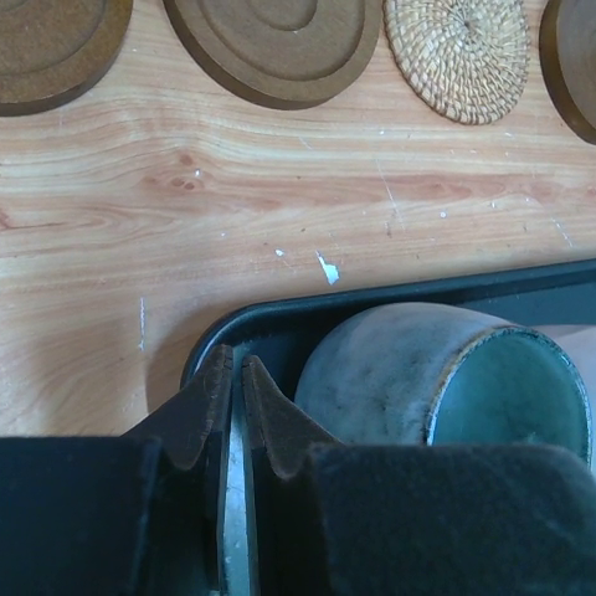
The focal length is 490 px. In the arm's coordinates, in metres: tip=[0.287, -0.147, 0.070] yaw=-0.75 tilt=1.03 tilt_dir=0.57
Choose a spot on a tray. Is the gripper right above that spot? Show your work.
Tray: pixel (584, 292)
Spot straight below the gripper: (183, 359)
Offset right in the image ≈ 0.261 m
Offset up in the image ≈ 0.047 m
Image right, in the arm's axes = (cos(yaw), sin(yaw)) = (cos(-0.75), sin(-0.75)) = (0.732, -0.682)
Image up, in the arm's axes = (-sin(yaw), cos(yaw)) = (0.682, 0.732)
Move = offset right · image right + offset up · image up = 0.261 · (0.732, -0.682) + 0.047 · (0.682, 0.732) = (0.223, -0.144) m
Goal = tip + move = (0.287, -0.147) + (0.223, -0.144) = (0.510, -0.291) m
Distance to move = √(0.223² + (-0.144)²) = 0.265 m
Lined up (within 0.02 m)? 0.265 ≥ 0.02, so no
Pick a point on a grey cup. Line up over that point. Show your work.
Grey cup: pixel (407, 373)
Spot straight below the gripper: (183, 359)
Offset right in the image ≈ 0.054 m
Offset up in the image ≈ -0.002 m
Image right, in the arm's axes = (cos(yaw), sin(yaw)) = (cos(-0.75), sin(-0.75)) = (0.732, -0.682)
Image up, in the arm's axes = (-sin(yaw), cos(yaw)) = (0.682, 0.732)
Move = offset right · image right + offset up · image up = 0.054 · (0.732, -0.682) + (-0.002) · (0.682, 0.732) = (0.038, -0.038) m
Goal = tip + move = (0.287, -0.147) + (0.038, -0.038) = (0.325, -0.185) m
Distance to move = √(0.038² + (-0.038)²) = 0.054 m
Lined up to begin with (within 0.02 m)? 0.054 ≥ 0.02, so no
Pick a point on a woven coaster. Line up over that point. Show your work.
Woven coaster: pixel (460, 50)
Spot straight below the gripper: (183, 359)
Offset right in the image ≈ 0.148 m
Offset up in the image ≈ 0.172 m
Image right, in the arm's axes = (cos(yaw), sin(yaw)) = (cos(-0.75), sin(-0.75)) = (0.732, -0.682)
Image up, in the arm's axes = (-sin(yaw), cos(yaw)) = (0.682, 0.732)
Move = offset right · image right + offset up · image up = 0.148 · (0.732, -0.682) + 0.172 · (0.682, 0.732) = (0.226, 0.025) m
Goal = tip + move = (0.287, -0.147) + (0.226, 0.025) = (0.513, -0.122) m
Distance to move = √(0.226² + 0.025²) = 0.227 m
Lined up to begin with (within 0.02 m)? 0.227 ≥ 0.02, so no
